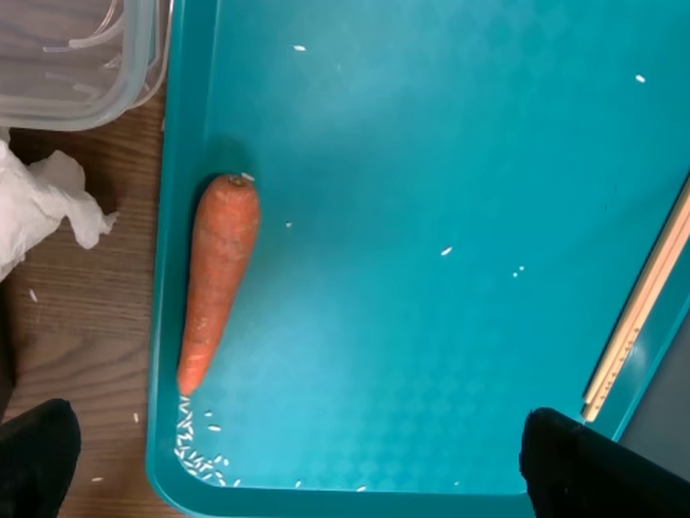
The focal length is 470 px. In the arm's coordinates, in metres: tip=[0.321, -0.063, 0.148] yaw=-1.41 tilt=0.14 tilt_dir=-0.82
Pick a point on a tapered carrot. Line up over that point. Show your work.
Tapered carrot: at (229, 216)
Going straight down, the gripper lands at: (264, 215)
Offset right in the image ~ -0.017 m
Offset up in the image ~ 0.008 m
Image right, in the arm's axes = (cos(yaw), sin(yaw)) = (cos(-1.41), sin(-1.41)) = (0.160, -0.987)
Image up, in the arm's axes = (-sin(yaw), cos(yaw)) = (0.987, 0.160)
Move = offset right * image right + offset up * image up = -0.017 * (0.160, -0.987) + 0.008 * (0.987, 0.160) = (0.005, 0.018) m
New position = tip + move = (0.321, -0.063) + (0.005, 0.018) = (0.326, -0.045) m
Distance to move = sqrt(0.005**2 + 0.018**2) = 0.019 m
Lined up before moving (within 0.02 m)? 0.019 < 0.02, so yes
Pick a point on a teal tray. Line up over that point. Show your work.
Teal tray: at (465, 137)
Going straight down, the gripper lands at: (264, 215)
Offset right in the image ~ 0.099 m
Offset up in the image ~ 0.039 m
Image right, in the arm's axes = (cos(yaw), sin(yaw)) = (cos(-1.41), sin(-1.41)) = (0.160, -0.987)
Image up, in the arm's axes = (-sin(yaw), cos(yaw)) = (0.987, 0.160)
Move = offset right * image right + offset up * image up = 0.099 * (0.160, -0.987) + 0.039 * (0.987, 0.160) = (0.054, -0.091) m
New position = tip + move = (0.321, -0.063) + (0.054, -0.091) = (0.375, -0.154) m
Distance to move = sqrt(0.054**2 + (-0.091)**2) = 0.106 m
Lined up before moving (within 0.02 m)? 0.106 >= 0.02, so no
